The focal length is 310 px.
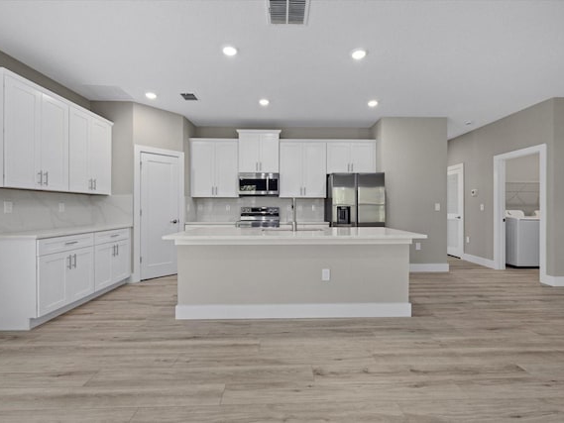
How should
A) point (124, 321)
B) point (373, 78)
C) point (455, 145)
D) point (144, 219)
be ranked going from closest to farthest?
point (124, 321) < point (373, 78) < point (144, 219) < point (455, 145)

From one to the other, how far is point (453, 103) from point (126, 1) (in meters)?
4.45

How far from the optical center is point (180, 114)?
5.33 metres

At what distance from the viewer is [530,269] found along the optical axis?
5544 millimetres

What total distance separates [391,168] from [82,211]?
4922 millimetres

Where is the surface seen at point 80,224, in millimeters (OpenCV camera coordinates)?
(-2823, 182, 4370)

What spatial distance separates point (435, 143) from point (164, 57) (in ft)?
14.8

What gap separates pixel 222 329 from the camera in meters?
2.89

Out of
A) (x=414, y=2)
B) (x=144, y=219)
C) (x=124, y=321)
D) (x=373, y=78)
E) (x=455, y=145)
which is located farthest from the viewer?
(x=455, y=145)

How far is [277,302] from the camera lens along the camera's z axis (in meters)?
3.18

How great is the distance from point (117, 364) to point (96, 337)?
0.66 m

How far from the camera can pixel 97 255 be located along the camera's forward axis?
3.89 metres

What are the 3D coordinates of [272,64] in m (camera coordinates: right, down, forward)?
(-0.11, -1.66, 3.47)

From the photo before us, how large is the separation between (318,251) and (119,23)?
2.78m

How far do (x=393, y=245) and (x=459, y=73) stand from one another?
226 centimetres

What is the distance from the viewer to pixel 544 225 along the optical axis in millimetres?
4537

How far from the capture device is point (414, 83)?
12.9 ft

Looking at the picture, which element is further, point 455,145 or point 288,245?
point 455,145

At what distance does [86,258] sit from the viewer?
12.0 ft

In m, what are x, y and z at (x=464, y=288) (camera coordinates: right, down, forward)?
(2.56, 1.08, 4.25)

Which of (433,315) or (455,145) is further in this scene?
(455,145)

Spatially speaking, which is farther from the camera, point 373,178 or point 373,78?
point 373,178

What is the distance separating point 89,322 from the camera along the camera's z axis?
3128mm
